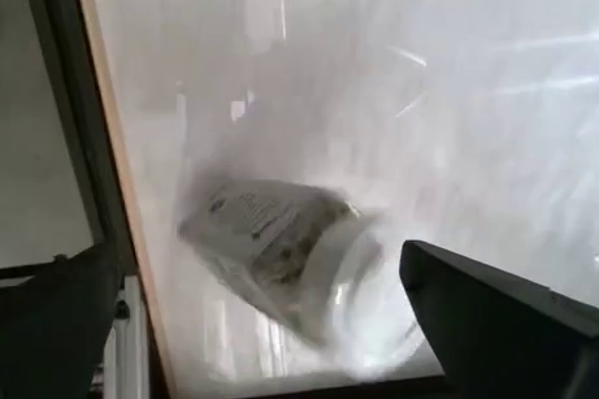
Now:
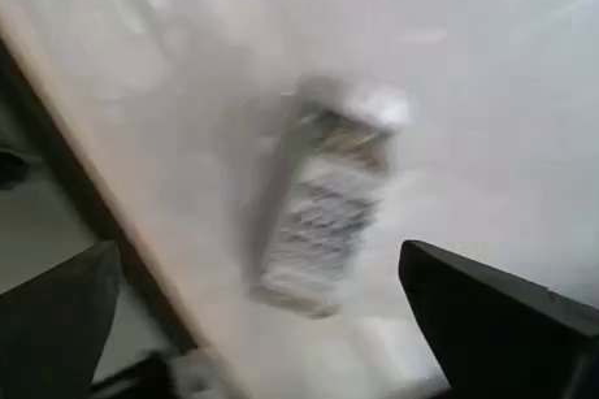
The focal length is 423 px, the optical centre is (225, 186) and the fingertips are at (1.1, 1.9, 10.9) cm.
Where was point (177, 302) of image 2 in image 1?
[133, 212]
